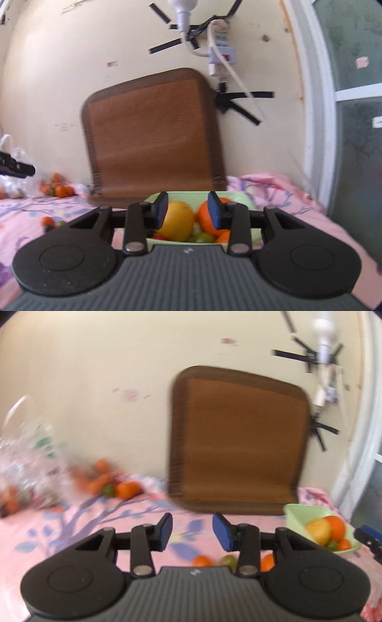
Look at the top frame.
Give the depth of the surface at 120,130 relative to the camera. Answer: approximately 17.9 in
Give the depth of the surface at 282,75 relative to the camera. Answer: approximately 16.4 in
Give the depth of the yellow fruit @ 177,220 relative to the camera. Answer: approximately 8.7 in
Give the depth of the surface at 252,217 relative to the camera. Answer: approximately 3.4 in
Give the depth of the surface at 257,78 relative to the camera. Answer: approximately 16.7 in
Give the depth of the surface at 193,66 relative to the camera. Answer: approximately 16.9 in
